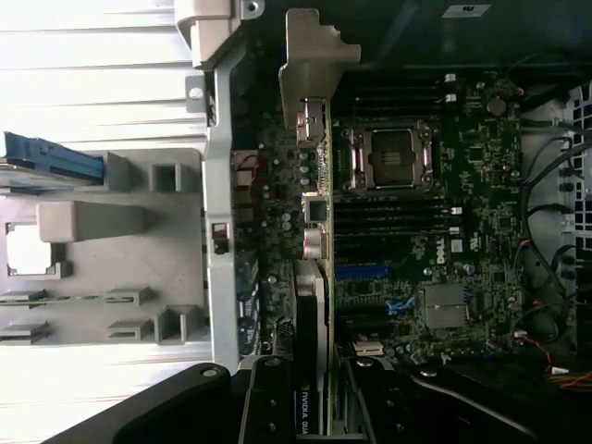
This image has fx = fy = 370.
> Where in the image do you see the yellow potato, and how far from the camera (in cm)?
No yellow potato in view, so I can't say.
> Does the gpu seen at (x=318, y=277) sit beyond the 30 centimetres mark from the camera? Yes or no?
no
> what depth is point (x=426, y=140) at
38 centimetres
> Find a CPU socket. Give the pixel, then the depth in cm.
(x=387, y=155), 38 centimetres
